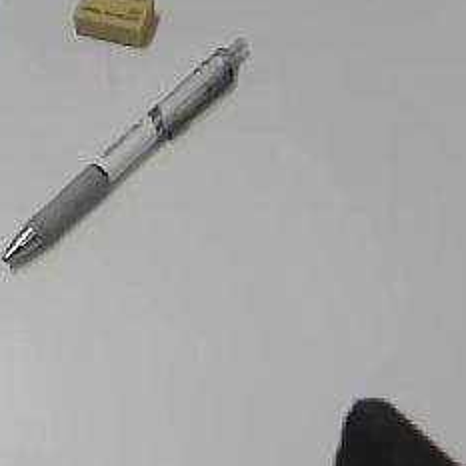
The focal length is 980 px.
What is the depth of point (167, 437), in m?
0.344
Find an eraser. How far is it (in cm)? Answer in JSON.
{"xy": [109, 15], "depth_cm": 43.4}
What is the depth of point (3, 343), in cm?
36.5
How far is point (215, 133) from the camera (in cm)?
41.0
